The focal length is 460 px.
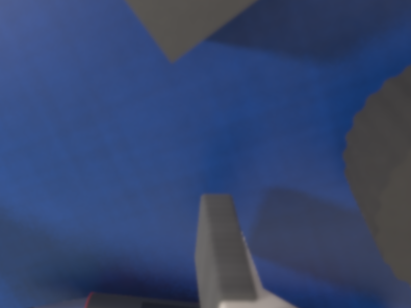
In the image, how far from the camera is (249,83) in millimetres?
103

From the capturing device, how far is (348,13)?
9.7cm

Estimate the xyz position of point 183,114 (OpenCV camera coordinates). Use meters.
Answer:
(-0.005, -0.009, 0.107)

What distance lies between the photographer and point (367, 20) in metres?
0.098

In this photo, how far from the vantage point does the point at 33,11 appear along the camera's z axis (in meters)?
0.099

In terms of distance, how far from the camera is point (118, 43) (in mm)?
101

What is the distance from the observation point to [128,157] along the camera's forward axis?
0.112 metres

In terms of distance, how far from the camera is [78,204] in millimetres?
118

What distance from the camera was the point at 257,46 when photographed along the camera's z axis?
10.0 centimetres

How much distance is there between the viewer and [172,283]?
127 millimetres

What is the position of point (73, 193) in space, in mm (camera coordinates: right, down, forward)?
(-34, 10, 116)

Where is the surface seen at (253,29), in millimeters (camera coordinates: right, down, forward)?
(9, -25, 99)
